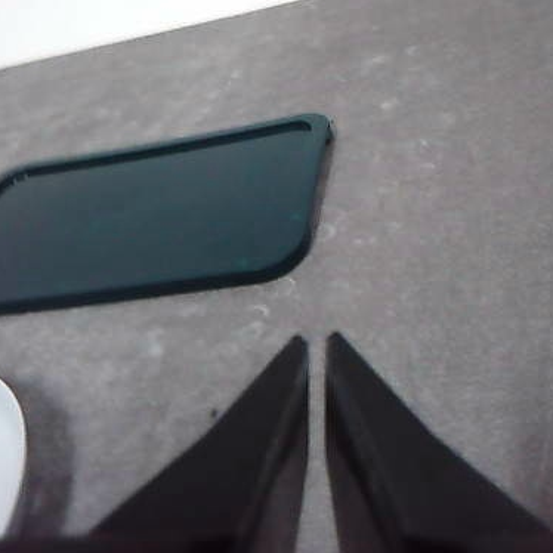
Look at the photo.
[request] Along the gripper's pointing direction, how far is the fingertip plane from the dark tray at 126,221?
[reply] About 0.279 metres
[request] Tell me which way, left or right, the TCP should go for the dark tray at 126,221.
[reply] Left
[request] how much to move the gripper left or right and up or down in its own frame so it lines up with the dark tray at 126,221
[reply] 0.117 metres to the left and 0.093 metres down
